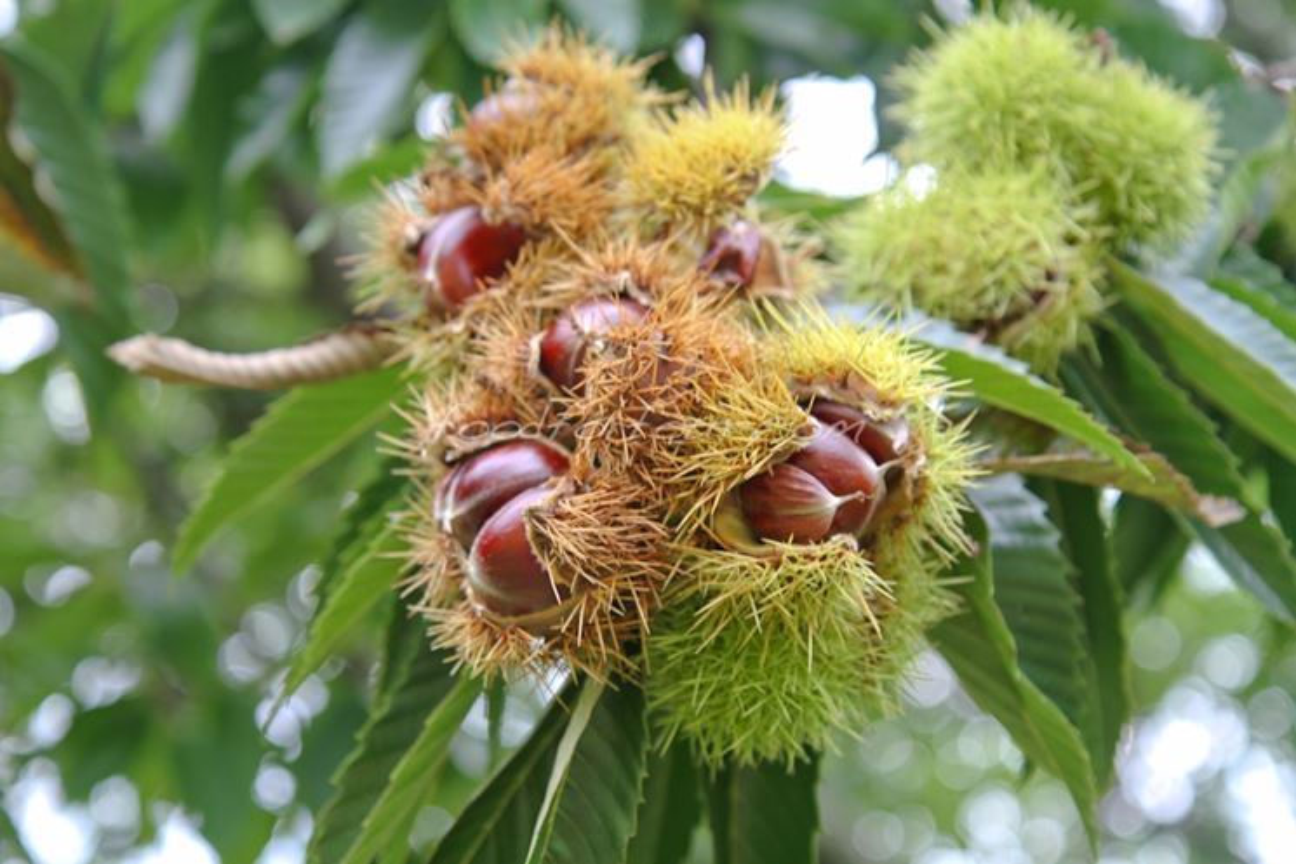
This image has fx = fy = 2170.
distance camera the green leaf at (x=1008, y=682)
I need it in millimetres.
426 millimetres
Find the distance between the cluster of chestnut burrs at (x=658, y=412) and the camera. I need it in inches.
14.8 inches
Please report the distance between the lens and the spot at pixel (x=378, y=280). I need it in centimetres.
47.3 centimetres
